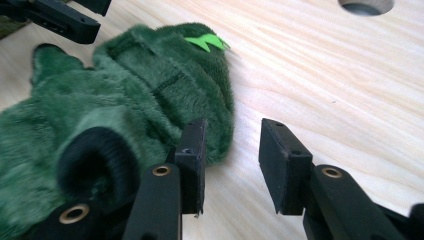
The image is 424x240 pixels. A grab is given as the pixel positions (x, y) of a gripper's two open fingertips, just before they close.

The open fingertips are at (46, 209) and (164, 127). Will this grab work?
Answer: Yes

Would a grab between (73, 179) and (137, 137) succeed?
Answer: No

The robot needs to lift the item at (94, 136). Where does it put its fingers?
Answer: [[48, 197], [157, 122]]

